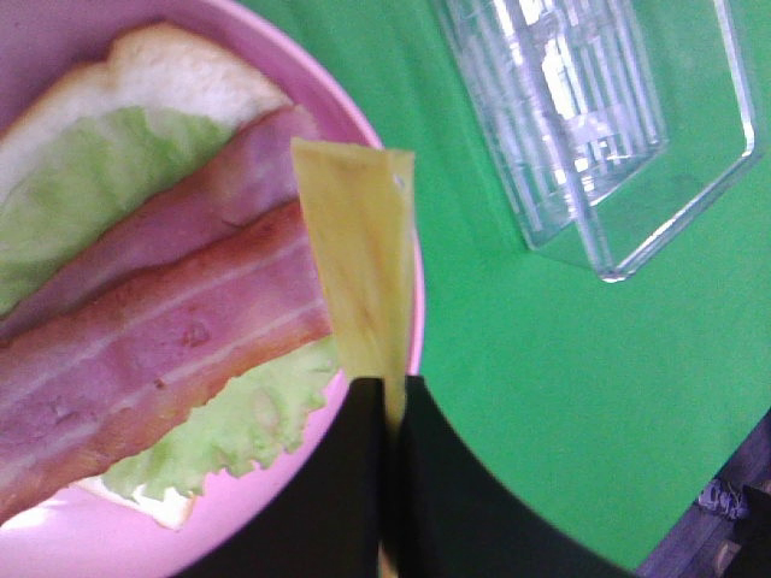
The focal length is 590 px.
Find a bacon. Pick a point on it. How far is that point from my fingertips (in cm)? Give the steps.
Where the fingertips would meet: at (382, 419), depth: about 12.1 cm
Bacon: at (100, 379), depth: about 15.9 cm
Ahead = object depth - fingertip depth = 15.9 - 12.1 = 3.8 cm
Right of the fingertips: about -7.5 cm
Down from the fingertips: about -0.1 cm
Distance = sqrt(ahead^2 + right^2 + down^2) = sqrt(3.8^2 + (-7.5)^2 + (-0.1)^2) = 8.4 cm
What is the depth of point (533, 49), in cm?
22.1
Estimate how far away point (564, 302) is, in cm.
30.7
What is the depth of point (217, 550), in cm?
6.4
